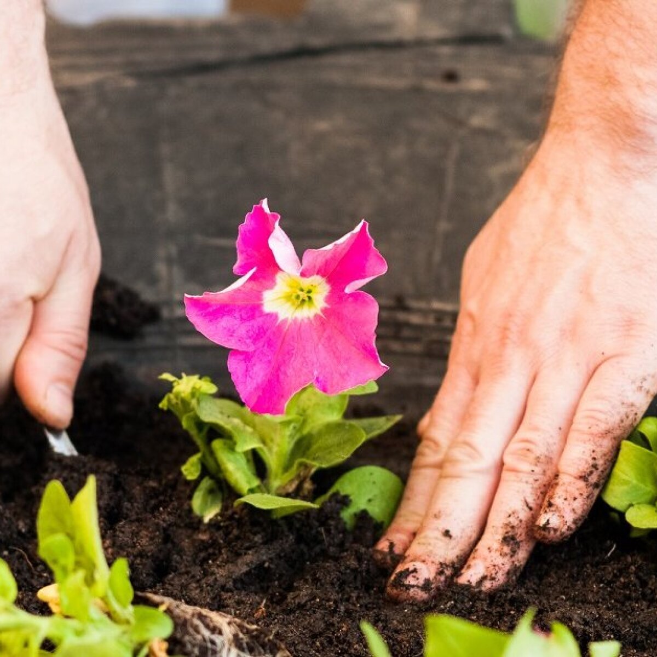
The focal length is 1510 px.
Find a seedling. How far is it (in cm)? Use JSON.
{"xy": [286, 372], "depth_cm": 56.4}
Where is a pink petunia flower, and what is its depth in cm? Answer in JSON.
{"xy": [295, 313], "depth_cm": 57.2}
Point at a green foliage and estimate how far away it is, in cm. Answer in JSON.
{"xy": [268, 445], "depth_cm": 62.8}
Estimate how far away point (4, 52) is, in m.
0.70
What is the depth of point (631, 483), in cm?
60.1
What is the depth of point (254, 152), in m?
0.92
